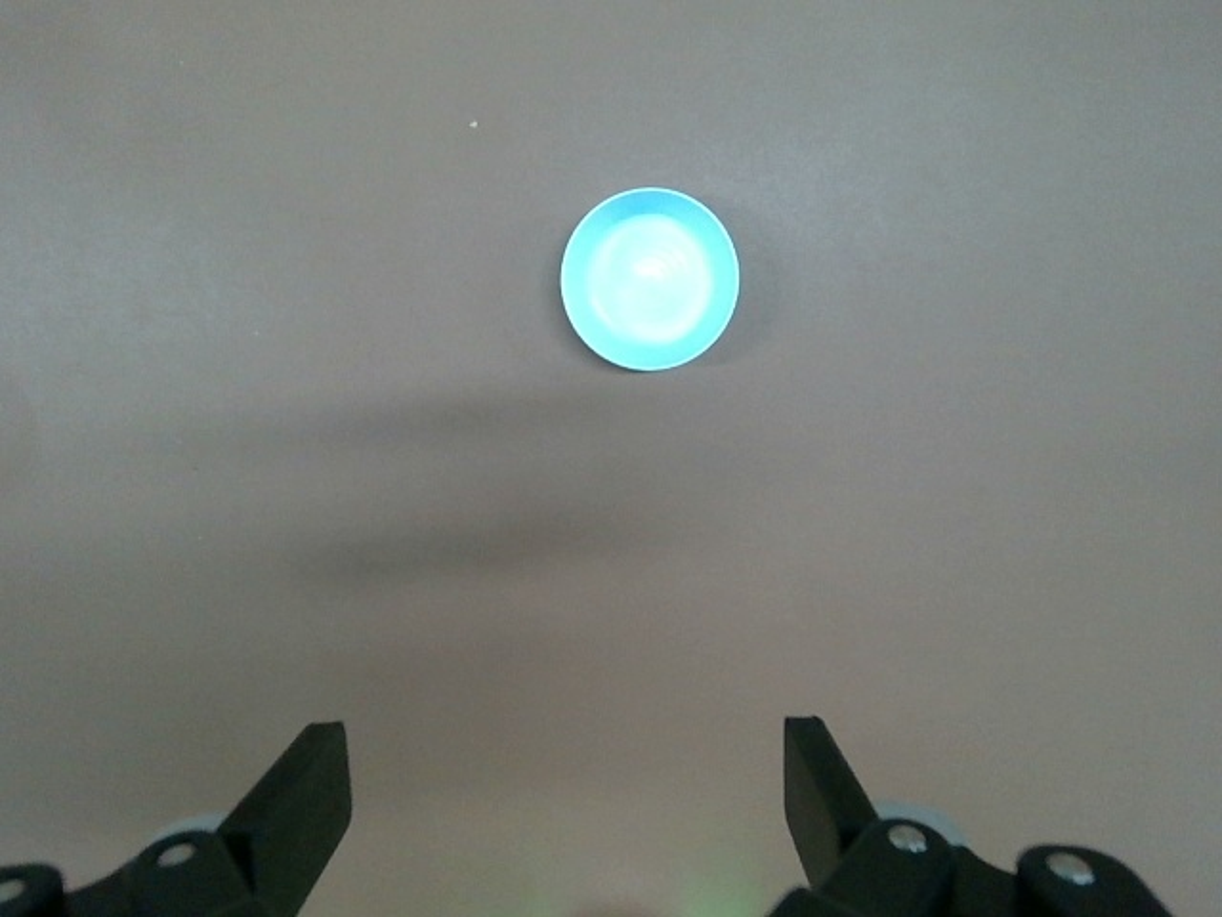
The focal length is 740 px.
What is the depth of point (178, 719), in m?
0.636
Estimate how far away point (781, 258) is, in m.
0.533
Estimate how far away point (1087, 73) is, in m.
0.496
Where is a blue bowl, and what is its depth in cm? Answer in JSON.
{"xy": [652, 262], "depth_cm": 52.9}
